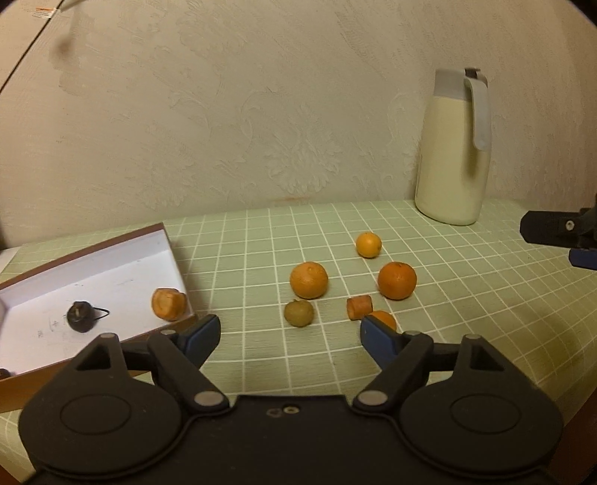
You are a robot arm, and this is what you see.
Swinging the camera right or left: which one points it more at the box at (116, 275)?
Left
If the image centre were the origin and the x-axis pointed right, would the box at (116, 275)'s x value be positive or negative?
Negative
